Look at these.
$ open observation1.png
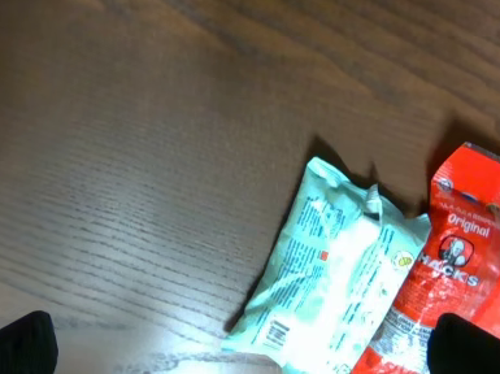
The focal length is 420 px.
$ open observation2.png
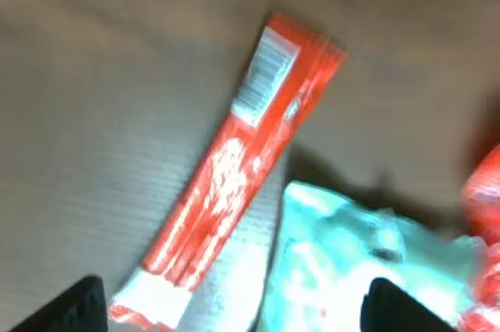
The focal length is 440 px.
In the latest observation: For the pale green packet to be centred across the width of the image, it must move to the left.
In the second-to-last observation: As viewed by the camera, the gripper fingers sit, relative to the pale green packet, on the left.
